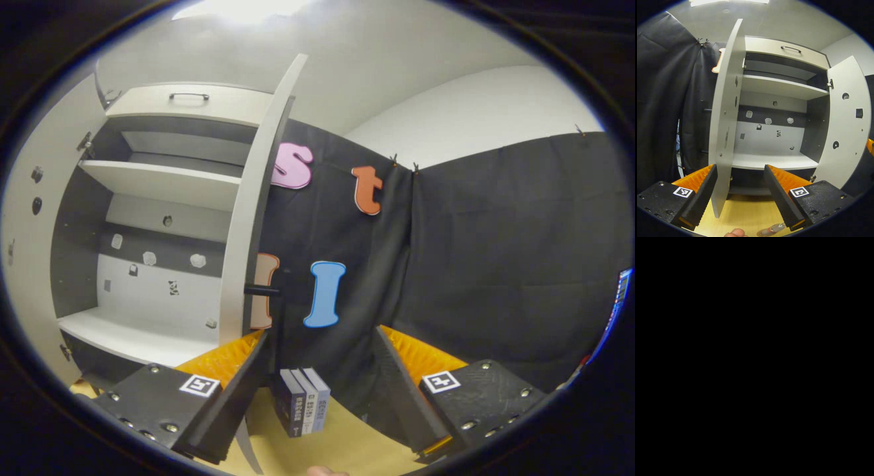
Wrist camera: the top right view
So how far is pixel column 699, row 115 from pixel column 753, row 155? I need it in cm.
Roughly 52.9 centimeters

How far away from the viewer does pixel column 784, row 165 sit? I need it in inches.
Roughly 17.4 inches

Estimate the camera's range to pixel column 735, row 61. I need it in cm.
Roughly 21.5 centimeters

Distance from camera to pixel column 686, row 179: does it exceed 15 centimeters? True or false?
False

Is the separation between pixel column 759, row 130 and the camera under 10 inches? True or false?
False

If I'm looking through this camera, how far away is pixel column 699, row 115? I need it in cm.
Roughly 73.2 centimeters

